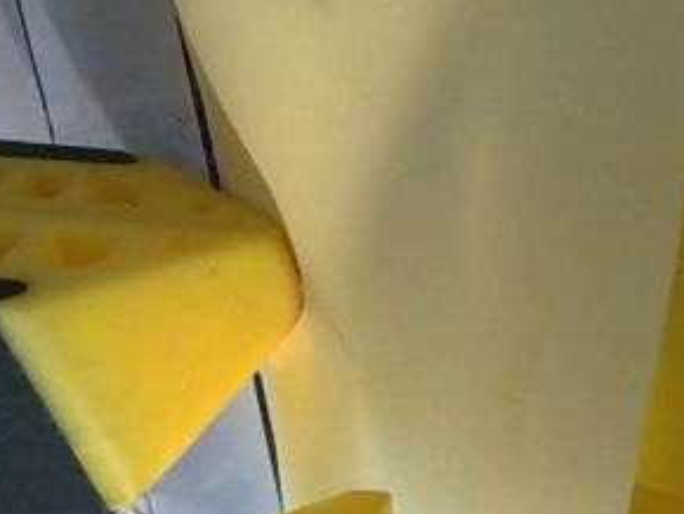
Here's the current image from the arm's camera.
distance from the surface at <364, 380> to the surface at <503, 156> is roughly 2 inches
The straight-line distance between the surface at <475, 12> and the surface at <274, 236> is 2 inches.
Between the surface at <503, 156> and the surface at <274, 236>, the one that lies farther from the camera is the surface at <274, 236>.
From where the picture was taken, the surface at <475, 12> is about 4 inches away.
Given the surface at <364, 60> and the surface at <364, 380>, the farther one from the lens is the surface at <364, 380>.
The surface at <390, 477> sits 5 inches from the camera.
